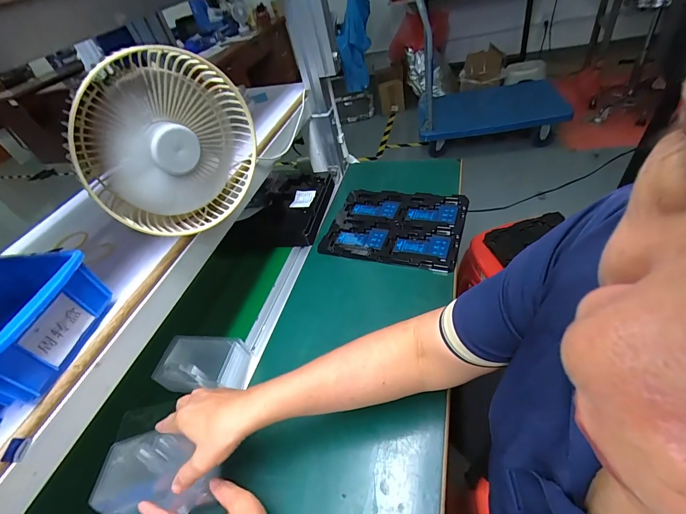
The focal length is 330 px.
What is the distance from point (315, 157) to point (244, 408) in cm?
64.8

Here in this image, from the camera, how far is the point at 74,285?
318mm

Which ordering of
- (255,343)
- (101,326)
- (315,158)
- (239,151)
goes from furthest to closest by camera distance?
(315,158), (255,343), (239,151), (101,326)

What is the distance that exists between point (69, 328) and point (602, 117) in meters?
2.251

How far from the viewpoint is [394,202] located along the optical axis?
737mm

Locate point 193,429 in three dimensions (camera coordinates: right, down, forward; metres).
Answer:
(-0.161, 0.186, 0.357)

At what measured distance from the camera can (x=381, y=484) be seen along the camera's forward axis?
394 millimetres

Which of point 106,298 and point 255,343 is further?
point 255,343

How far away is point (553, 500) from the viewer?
0.207m

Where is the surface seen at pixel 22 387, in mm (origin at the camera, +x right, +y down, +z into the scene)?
(-267, 108, 276)

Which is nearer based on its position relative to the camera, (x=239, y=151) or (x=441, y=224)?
(x=239, y=151)

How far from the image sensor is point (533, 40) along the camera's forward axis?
1961 millimetres

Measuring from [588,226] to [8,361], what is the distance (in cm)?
46.1

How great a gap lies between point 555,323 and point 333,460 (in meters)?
0.321

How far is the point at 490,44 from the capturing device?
184.1 cm

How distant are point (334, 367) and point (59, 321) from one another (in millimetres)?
272

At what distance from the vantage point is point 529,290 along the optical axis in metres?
0.271

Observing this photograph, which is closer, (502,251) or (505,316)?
(505,316)

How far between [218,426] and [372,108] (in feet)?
7.938

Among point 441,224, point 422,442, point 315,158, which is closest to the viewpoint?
point 422,442

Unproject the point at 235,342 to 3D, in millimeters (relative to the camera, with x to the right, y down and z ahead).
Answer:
(-170, 135, 522)

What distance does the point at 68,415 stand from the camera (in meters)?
0.319

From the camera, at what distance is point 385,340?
1.287 ft
